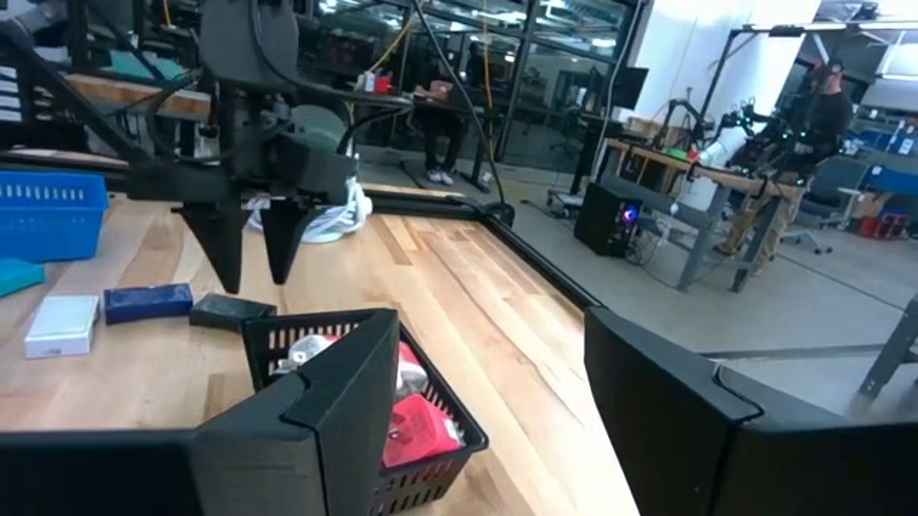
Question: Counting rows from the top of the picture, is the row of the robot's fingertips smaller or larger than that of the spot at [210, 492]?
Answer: smaller

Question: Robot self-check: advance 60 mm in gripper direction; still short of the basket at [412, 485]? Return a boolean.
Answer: true

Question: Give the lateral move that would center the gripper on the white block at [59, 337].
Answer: left by 290 mm

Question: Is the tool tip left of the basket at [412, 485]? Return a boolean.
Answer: false

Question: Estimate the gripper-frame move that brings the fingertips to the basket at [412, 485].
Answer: left by 35 mm, down by 148 mm, forward by 97 mm

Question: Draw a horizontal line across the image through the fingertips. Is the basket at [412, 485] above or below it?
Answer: below

